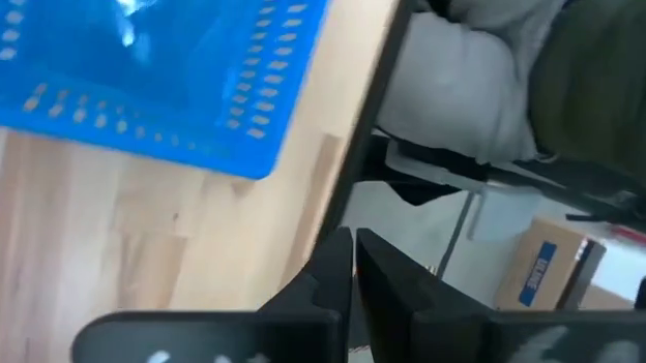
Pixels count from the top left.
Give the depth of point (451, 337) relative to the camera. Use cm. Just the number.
4.3
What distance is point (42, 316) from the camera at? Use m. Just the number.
0.174
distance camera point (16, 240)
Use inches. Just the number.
6.2
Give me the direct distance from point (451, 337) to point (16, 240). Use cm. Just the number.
19.8
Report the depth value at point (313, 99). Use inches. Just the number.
8.7
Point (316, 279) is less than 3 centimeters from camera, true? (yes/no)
No
